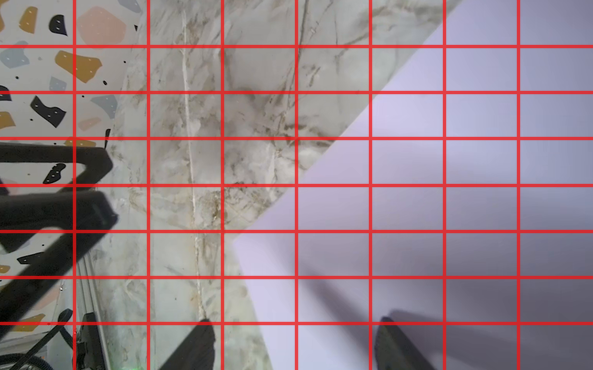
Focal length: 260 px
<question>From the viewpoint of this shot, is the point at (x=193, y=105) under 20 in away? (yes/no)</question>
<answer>yes</answer>
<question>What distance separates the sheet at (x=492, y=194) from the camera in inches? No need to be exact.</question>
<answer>3</answer>
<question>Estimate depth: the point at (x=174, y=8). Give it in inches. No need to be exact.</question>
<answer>11</answer>
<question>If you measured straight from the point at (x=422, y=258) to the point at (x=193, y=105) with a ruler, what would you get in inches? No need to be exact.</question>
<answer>9</answer>
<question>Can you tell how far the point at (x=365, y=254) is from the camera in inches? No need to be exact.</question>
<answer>4</answer>
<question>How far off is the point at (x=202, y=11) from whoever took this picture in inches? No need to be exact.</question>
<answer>10</answer>
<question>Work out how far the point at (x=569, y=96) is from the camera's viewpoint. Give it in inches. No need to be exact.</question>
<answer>3</answer>
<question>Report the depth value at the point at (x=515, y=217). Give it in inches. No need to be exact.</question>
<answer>3</answer>
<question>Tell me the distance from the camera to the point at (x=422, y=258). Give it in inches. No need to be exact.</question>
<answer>4</answer>
